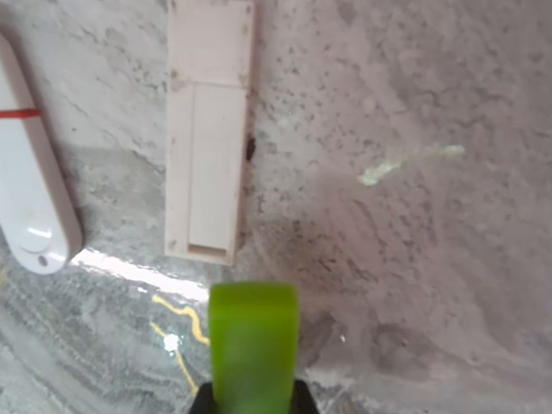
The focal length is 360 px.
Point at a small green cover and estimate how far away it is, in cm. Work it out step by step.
Position in the image: (253, 309)
Edges: (212, 365), (295, 365)
Apparent size = 295 - 212 = 83 px
True size: about 1.8 cm
Depth = focal length * true size / apparent size = 360 * 1.8 / 83 = 7.8 cm
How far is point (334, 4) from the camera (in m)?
0.077
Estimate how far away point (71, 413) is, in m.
0.122
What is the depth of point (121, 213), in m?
0.098
